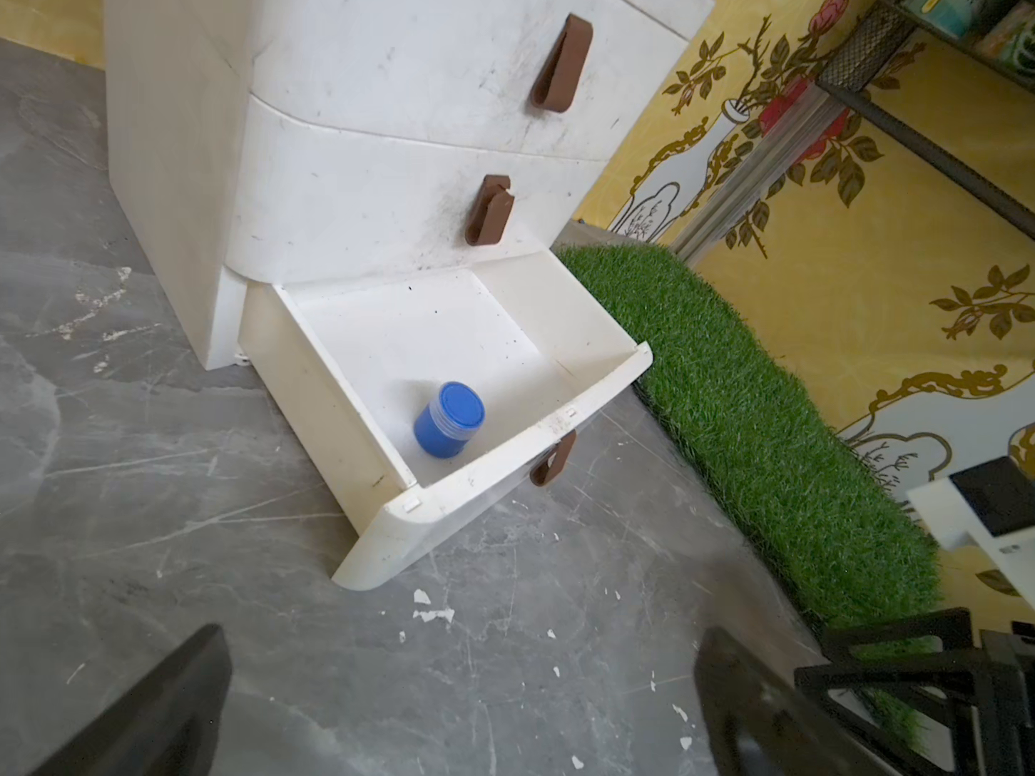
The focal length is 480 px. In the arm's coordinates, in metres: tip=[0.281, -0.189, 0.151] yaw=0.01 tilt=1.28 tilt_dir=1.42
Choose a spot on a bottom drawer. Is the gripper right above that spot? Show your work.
Bottom drawer: at (420, 518)
Going straight down, the gripper lands at: (284, 762)
Error right in the image: about 0.018 m
Error up in the image: about 0.064 m
Image right, in the arm's axes = (cos(yaw), sin(yaw)) = (cos(0.01), sin(0.01)) = (1.000, 0.010)
Image up, in the arm's axes = (-sin(yaw), cos(yaw)) = (-0.010, 1.000)
Move = error right * image right + error up * image up = 0.018 * (1.000, 0.010) + 0.064 * (-0.010, 1.000) = (0.017, 0.064) m
Goal = tip + move = (0.281, -0.189) + (0.017, 0.064) = (0.298, -0.125) m
Distance to move = sqrt(0.017^2 + 0.064^2) = 0.066 m
Lined up (within 0.02 m)? 0.066 >= 0.02, so no
